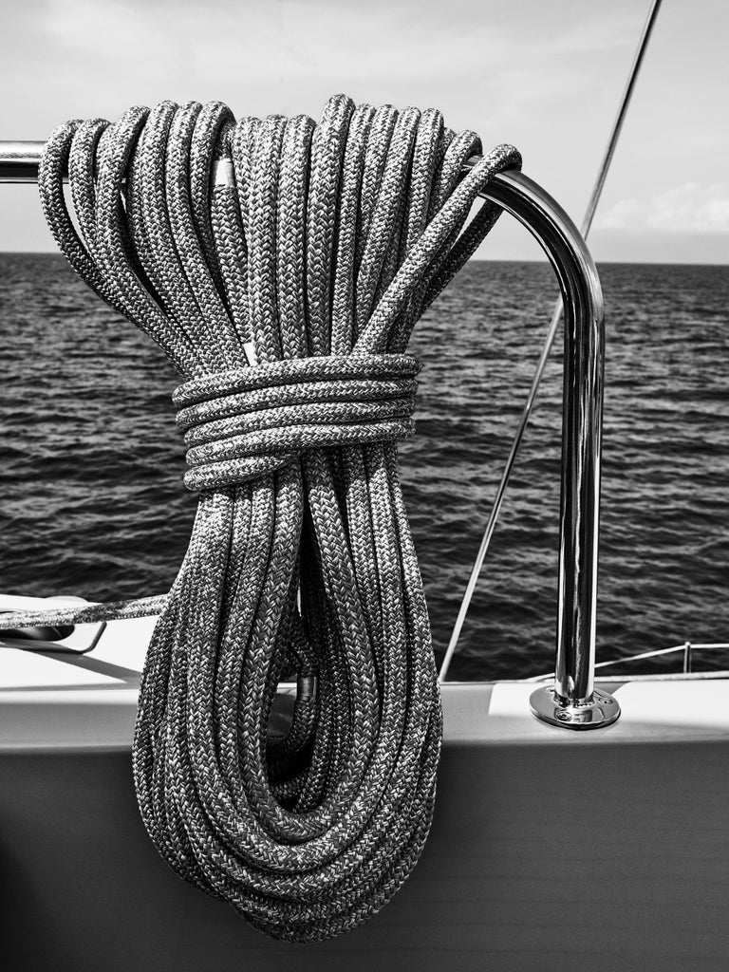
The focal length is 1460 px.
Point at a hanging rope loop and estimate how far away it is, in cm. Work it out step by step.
Position in the image: (284, 480)
Opposite edges: (267, 119), (301, 935)
Size in pixels = sqrt((301 - 267)**2 + (935 - 119)**2) = 817 px
Physical size ~ 55.0 cm
Distance from the camera = focal length * physical size / size in pixels = 1460 * 55.0 / 817 = 98.3 cm
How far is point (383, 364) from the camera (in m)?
0.975
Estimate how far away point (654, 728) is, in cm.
107.3
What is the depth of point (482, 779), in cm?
107.1
